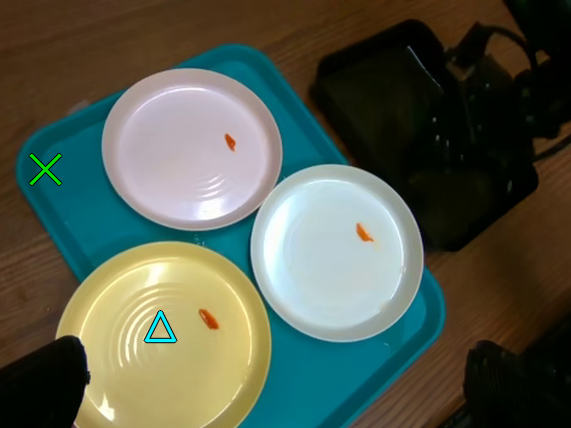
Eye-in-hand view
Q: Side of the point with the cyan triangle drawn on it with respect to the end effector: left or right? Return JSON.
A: {"estimate": "left"}
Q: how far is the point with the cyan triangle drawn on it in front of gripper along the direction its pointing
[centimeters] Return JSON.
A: {"estimate_cm": 21.3}
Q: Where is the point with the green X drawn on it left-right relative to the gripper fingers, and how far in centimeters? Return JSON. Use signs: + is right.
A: {"right_cm": -23.1}
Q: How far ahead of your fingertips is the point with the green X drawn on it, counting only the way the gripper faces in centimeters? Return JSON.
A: {"estimate_cm": 30.2}
